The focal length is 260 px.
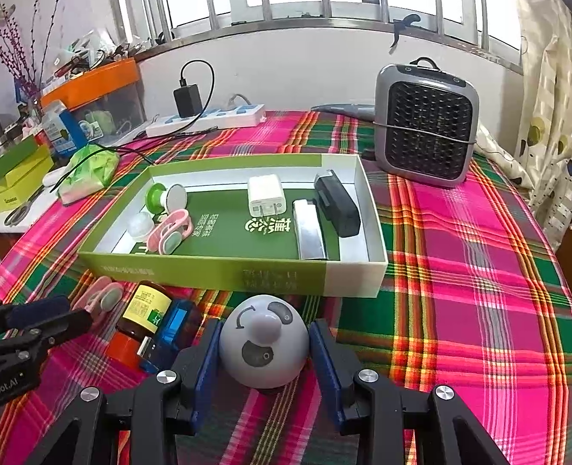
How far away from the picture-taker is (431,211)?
23.1 cm

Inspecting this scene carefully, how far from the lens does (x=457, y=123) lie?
0.695 feet

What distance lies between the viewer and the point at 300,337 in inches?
4.14

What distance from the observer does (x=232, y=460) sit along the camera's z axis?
3.71 inches

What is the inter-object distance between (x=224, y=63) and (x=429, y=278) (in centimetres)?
65.5

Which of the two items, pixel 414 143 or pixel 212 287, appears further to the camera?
pixel 414 143

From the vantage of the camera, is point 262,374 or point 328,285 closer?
point 262,374

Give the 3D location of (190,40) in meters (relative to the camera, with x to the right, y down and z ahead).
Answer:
(-0.230, -0.513, 0.519)

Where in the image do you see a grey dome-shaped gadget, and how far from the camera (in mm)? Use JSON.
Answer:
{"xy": [264, 345], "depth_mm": 97}

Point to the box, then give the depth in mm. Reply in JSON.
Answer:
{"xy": [223, 272], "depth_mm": 164}

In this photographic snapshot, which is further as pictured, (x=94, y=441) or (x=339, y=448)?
(x=339, y=448)

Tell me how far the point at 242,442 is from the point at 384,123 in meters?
0.297

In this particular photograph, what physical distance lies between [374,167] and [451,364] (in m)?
0.237

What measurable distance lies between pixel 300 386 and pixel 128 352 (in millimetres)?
101

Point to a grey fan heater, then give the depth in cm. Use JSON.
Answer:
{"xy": [426, 125], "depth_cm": 22.9}

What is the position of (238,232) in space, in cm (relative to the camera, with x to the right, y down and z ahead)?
(-4.1, 0.0, 22.4)

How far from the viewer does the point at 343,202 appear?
0.671ft

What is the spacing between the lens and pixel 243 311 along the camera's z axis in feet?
0.354

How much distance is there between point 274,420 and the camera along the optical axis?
0.369 feet

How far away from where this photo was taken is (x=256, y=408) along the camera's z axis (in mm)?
118
